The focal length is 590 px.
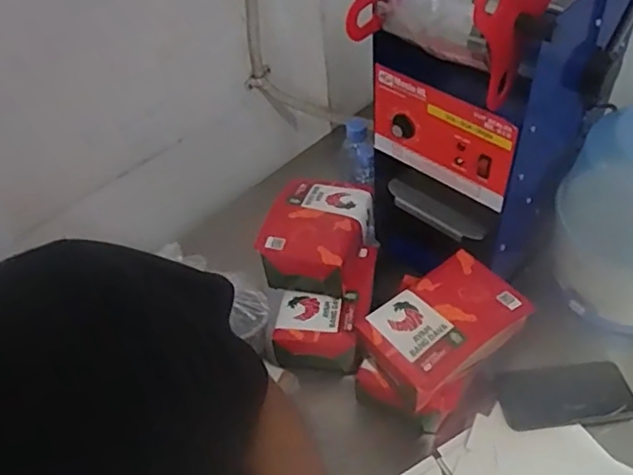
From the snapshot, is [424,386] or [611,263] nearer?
[424,386]

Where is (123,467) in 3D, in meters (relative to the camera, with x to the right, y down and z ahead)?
(-0.116, 0.138, 0.352)

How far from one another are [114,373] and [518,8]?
457 millimetres

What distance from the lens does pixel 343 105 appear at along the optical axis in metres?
1.12

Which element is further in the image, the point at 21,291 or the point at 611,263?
the point at 611,263

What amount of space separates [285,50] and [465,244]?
0.52 metres

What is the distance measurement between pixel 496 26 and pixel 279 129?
2.216ft

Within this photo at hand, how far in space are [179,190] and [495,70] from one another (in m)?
0.64

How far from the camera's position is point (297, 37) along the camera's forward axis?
104.5 cm

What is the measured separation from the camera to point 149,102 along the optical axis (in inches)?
38.31

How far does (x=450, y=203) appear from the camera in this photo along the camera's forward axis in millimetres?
819

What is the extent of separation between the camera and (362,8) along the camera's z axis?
0.59m

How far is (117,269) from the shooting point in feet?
1.00

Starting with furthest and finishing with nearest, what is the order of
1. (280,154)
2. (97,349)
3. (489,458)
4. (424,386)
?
(280,154) > (489,458) > (424,386) > (97,349)

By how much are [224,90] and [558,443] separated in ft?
2.56

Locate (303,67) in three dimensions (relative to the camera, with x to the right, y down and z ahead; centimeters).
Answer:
(-2.4, -31.3, 108.0)

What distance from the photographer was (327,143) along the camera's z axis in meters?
1.13

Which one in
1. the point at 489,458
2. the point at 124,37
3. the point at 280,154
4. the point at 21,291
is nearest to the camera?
the point at 21,291

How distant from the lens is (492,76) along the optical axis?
1.873ft

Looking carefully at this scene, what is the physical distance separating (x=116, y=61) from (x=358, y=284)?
508 mm

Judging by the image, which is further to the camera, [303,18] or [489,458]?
[303,18]

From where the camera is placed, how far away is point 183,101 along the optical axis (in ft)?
3.34

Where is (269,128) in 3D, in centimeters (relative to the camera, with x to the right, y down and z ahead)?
(-9.2, -21.2, 113.9)
